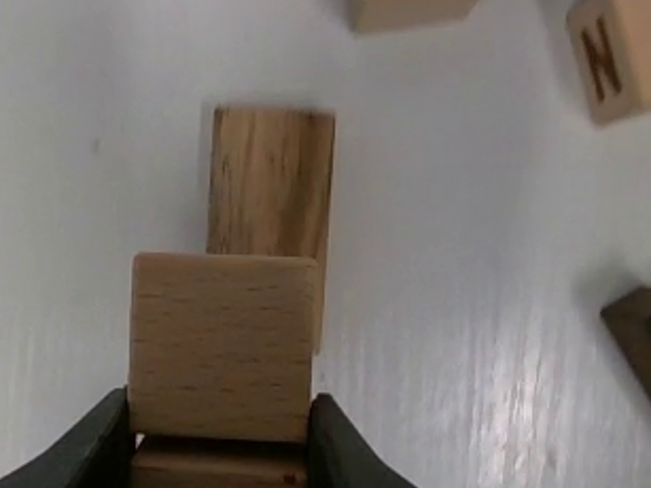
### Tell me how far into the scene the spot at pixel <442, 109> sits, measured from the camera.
220 millimeters

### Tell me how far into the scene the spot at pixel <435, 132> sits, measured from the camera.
220 millimeters

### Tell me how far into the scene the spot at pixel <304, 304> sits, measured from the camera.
136 millimeters

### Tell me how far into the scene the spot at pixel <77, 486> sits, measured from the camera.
96 millimeters

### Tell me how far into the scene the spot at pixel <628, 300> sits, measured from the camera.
215 millimeters

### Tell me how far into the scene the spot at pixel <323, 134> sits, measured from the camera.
205 millimeters

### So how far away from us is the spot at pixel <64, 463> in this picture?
103 millimeters

